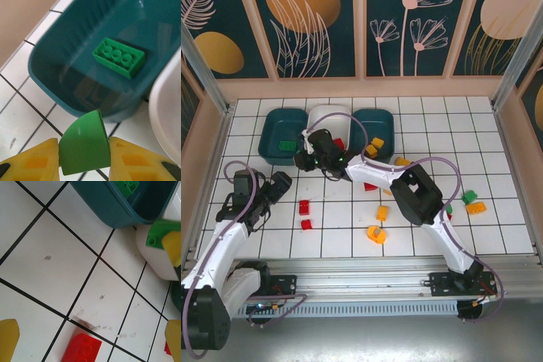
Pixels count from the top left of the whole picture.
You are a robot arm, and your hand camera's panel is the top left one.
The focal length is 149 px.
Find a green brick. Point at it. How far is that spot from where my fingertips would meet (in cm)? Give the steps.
Where the fingertips would meet: at (83, 147), depth ≈ 9.3 cm
Green brick: at (119, 57), depth ≈ 19.4 cm
Forward = object depth − fingertip depth = 19.4 − 9.3 = 10.1 cm
Right of the fingertips ≈ 4.9 cm
Down from the fingertips ≈ -8.0 cm
Straight-line distance = √(forward² + right² + down²) = √(10.1² + 4.9² + (-8.0)²) = 13.8 cm
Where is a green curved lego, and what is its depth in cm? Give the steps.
Pixel: (83, 145)
Edge pixels: (59, 146), (108, 137)
Apparent span = √((108 − 59)² + (146 − 137)²) = 50 px
Physical span ≈ 2.8 cm
Depth = focal length × physical span ÷ apparent span = 149 × 2.8 ÷ 50 = 8.3 cm
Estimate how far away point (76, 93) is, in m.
0.22
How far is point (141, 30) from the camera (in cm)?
22.2
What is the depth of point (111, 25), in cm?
25.4
